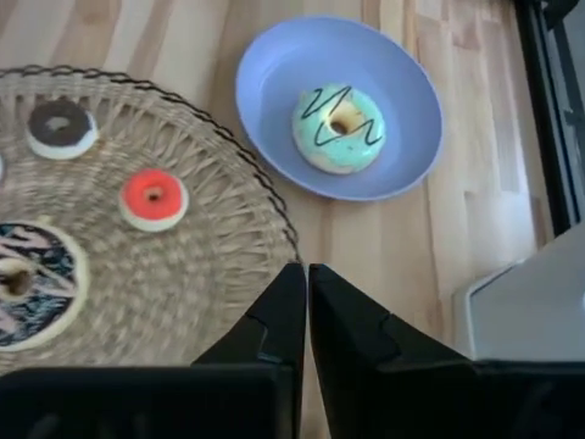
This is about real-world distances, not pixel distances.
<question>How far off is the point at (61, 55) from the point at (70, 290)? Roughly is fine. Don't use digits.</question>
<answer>Nine inches.</answer>
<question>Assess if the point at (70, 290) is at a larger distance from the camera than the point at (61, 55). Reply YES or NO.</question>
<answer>NO.</answer>
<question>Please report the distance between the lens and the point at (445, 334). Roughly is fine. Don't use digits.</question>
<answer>Thirteen inches.</answer>
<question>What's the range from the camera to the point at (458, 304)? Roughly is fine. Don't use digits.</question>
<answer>Thirteen inches.</answer>
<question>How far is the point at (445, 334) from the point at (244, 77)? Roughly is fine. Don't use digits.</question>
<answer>Eleven inches.</answer>
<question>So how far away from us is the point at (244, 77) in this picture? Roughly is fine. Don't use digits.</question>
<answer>Fourteen inches.</answer>
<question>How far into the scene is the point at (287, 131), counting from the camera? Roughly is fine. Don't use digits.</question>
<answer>Fourteen inches.</answer>
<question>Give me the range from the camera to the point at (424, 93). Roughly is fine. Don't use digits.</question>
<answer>Fifteen inches.</answer>
